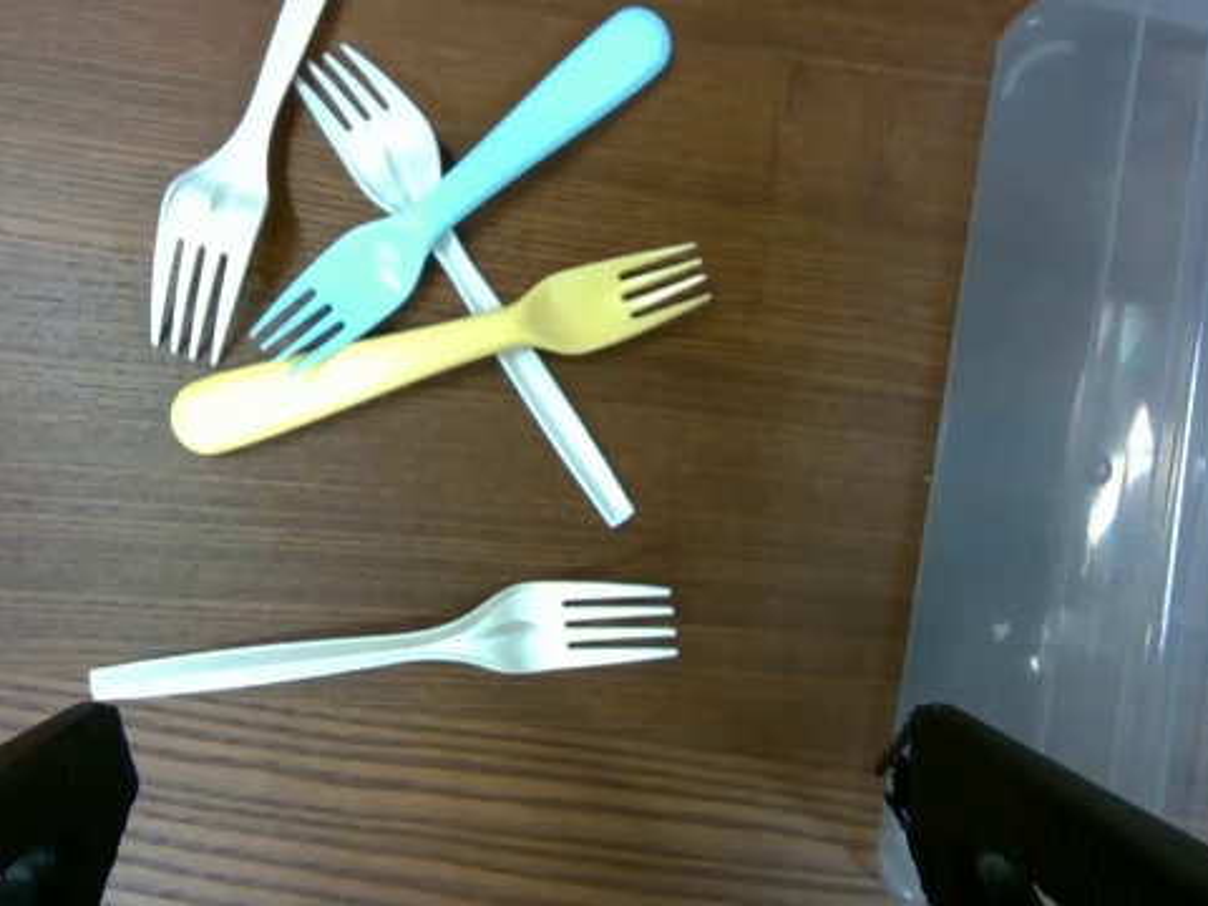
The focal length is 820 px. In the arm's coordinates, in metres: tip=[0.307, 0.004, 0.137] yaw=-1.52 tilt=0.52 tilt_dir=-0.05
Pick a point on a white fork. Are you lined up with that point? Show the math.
White fork: pixel (517, 637)
Where the gripper would land: (488, 600)
Gap right in the picture: about 0.008 m
Gap up in the picture: about -0.010 m
Picture right, in the arm's axes = (cos(yaw), sin(yaw)) = (cos(-1.52), sin(-1.52)) = (0.051, -0.999)
Picture up, in the arm's axes = (-sin(yaw), cos(yaw)) = (0.999, 0.051)
Move = gap right * picture right + gap up * picture up = 0.008 * (0.051, -0.999) + (-0.010) * (0.999, 0.051) = (-0.010, -0.009) m
New position = tip + move = (0.307, 0.004) + (-0.010, -0.009) = (0.297, -0.005) m
Length of the move = sqrt((-0.010)^2 + (-0.009)^2) = 0.013 m
Lined up (within 0.02 m)? 0.013 < 0.02, so yes
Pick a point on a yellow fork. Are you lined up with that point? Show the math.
Yellow fork: pixel (580, 313)
Where the gripper would land: (488, 600)
Gap right in the picture: about 0.025 m
Gap up in the picture: about 0.085 m
Picture right, in the arm's axes = (cos(yaw), sin(yaw)) = (cos(-1.52), sin(-1.52)) = (0.051, -0.999)
Picture up, in the arm's axes = (-sin(yaw), cos(yaw)) = (0.999, 0.051)
Move = gap right * picture right + gap up * picture up = 0.025 * (0.051, -0.999) + 0.085 * (0.999, 0.051) = (0.086, -0.021) m
New position = tip + move = (0.307, 0.004) + (0.086, -0.021) = (0.393, -0.017) m
Length of the move = sqrt(0.086^2 + (-0.021)^2) = 0.089 m
Lined up (within 0.02 m)? 0.089 >= 0.02, so no
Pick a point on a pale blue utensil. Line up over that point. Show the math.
Pale blue utensil: pixel (351, 290)
Where the gripper would land: (488, 600)
Gap right in the picture: about -0.041 m
Gap up in the picture: about 0.088 m
Picture right, in the arm's axes = (cos(yaw), sin(yaw)) = (cos(-1.52), sin(-1.52)) = (0.051, -0.999)
Picture up, in the arm's axes = (-sin(yaw), cos(yaw)) = (0.999, 0.051)
Move = gap right * picture right + gap up * picture up = -0.041 * (0.051, -0.999) + 0.088 * (0.999, 0.051) = (0.086, 0.045) m
New position = tip + move = (0.307, 0.004) + (0.086, 0.045) = (0.393, 0.049) m
Length of the move = sqrt(0.086^2 + 0.045^2) = 0.097 m
Lined up to begin with (within 0.02 m)? 0.097 >= 0.02, so no
